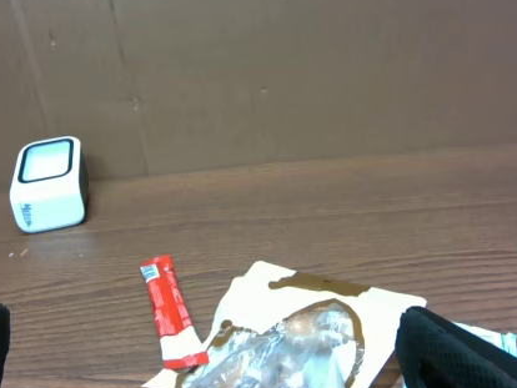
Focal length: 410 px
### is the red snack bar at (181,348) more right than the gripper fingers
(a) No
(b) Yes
a

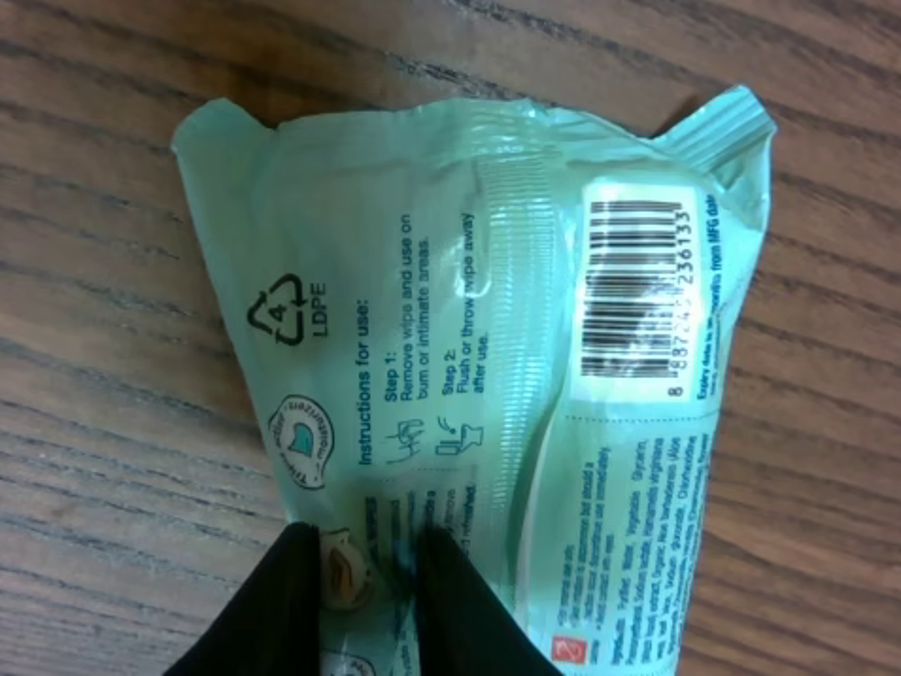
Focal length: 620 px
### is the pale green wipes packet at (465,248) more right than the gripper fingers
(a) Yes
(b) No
a

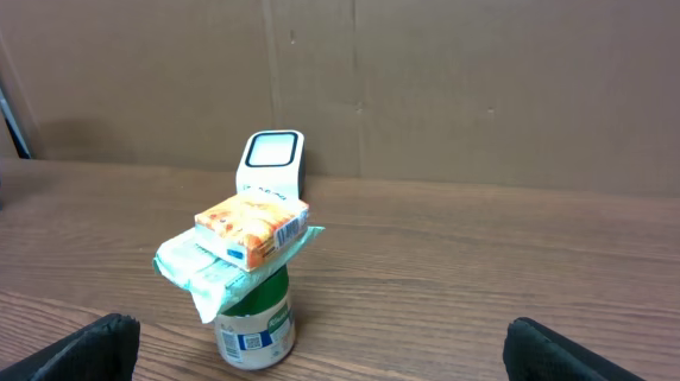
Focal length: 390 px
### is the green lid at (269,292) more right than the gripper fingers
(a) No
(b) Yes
a

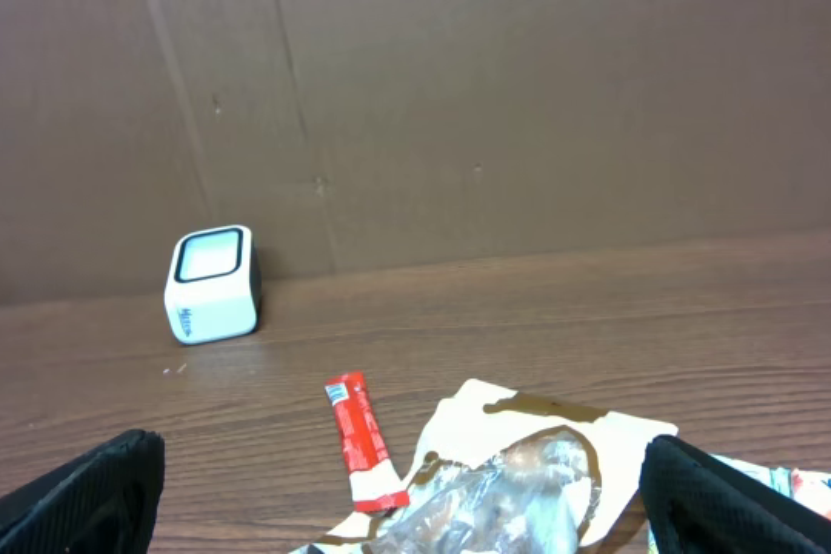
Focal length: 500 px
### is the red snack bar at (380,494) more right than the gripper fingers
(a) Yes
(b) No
b

